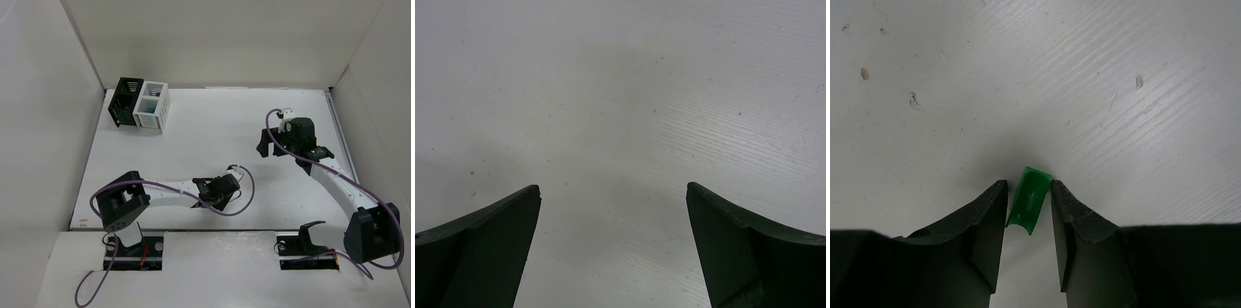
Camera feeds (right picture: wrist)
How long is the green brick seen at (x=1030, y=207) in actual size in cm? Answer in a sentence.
The longest measurement of the green brick seen at (x=1030, y=207) is around 3.4cm.
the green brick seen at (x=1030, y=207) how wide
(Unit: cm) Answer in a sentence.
The physical width of the green brick seen at (x=1030, y=207) comes out to 1.7cm.
